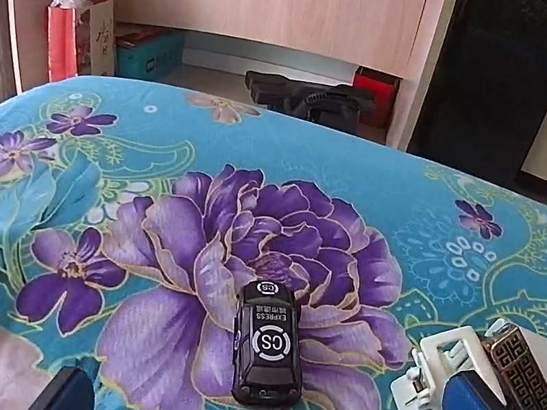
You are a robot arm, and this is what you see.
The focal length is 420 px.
Q1. If you widened the canvas to add room next to the white clip at <439, 370> on the side away from the black toy car at <266, 344>, which edge would you extend, left or right?
A1. Right

Q2. From the camera's view, which of the two is not the leftmost: the white clip at <439, 370> or the black toy car at <266, 344>?
A2. The white clip

